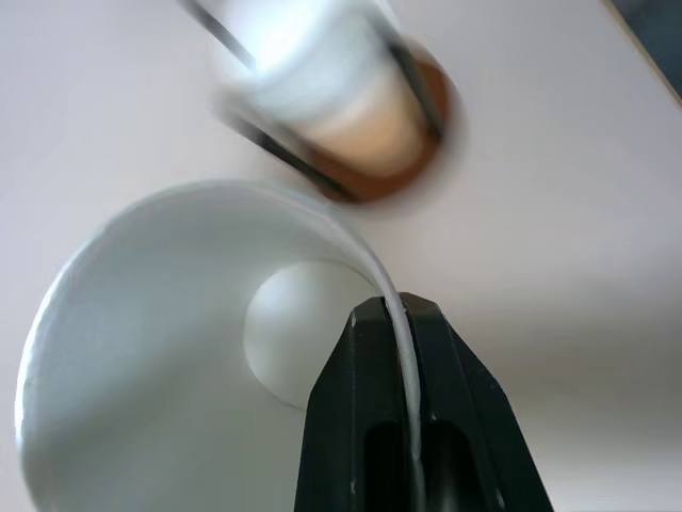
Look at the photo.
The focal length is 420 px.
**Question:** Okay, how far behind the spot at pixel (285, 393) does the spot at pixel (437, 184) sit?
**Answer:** Depth-wise, the spot at pixel (437, 184) exceeds the spot at pixel (285, 393) by 0.114 metres.

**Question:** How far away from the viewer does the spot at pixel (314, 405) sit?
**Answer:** The picture puts the spot at pixel (314, 405) at a depth of 0.062 metres.

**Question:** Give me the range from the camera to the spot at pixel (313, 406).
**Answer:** Looking through the camera, the spot at pixel (313, 406) is about 0.061 metres away.

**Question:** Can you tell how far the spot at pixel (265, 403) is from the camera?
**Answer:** The range from the camera to the spot at pixel (265, 403) is 0.135 metres.

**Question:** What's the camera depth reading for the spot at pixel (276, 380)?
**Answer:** Looking through the camera, the spot at pixel (276, 380) is about 0.139 metres away.

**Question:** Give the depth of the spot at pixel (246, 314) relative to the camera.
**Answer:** The picture puts the spot at pixel (246, 314) at a depth of 0.143 metres.

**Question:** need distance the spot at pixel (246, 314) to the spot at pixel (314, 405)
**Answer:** The 3D distance between the spot at pixel (246, 314) and the spot at pixel (314, 405) comes to 0.086 metres.

